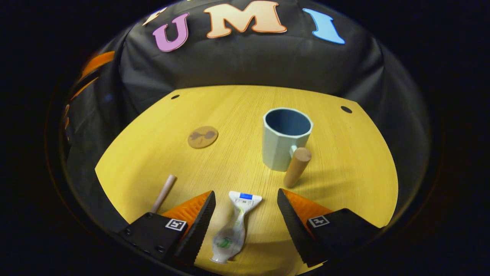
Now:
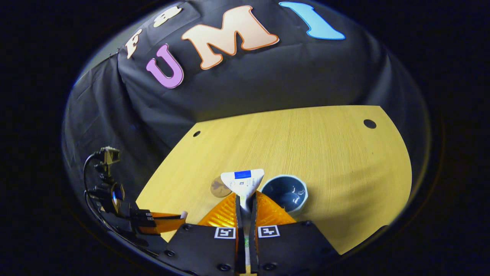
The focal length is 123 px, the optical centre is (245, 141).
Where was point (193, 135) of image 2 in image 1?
[171, 98]
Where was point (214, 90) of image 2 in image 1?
[208, 58]
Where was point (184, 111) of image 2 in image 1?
[168, 76]
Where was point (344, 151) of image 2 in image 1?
[323, 122]
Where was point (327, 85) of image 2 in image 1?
[313, 75]
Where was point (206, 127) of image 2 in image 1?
[185, 92]
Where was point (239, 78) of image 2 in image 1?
[237, 51]
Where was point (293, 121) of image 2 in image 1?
[276, 95]
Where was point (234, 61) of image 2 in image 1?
[239, 37]
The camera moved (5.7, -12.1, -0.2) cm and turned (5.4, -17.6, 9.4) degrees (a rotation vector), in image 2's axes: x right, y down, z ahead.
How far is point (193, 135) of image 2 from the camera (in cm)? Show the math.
Match in image 1: (171, 98)
Lens distortion: too large to triangulate
Depth ≈ 72.4 cm
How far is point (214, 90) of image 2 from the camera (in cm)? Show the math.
Match in image 1: (208, 58)
Lens distortion: too large to triangulate
Depth ≈ 58.0 cm
